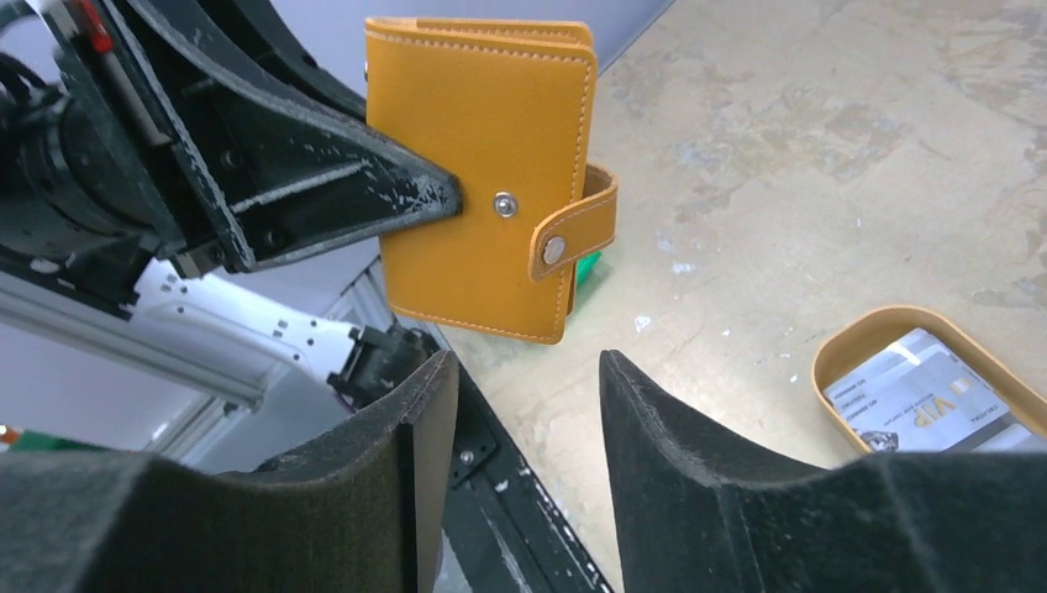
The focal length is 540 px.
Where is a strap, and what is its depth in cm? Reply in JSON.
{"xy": [572, 235], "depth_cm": 18.1}
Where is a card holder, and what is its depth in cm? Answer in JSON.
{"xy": [482, 85], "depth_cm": 16.5}
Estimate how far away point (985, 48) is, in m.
0.488
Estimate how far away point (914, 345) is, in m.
0.392
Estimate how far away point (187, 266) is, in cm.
18.0
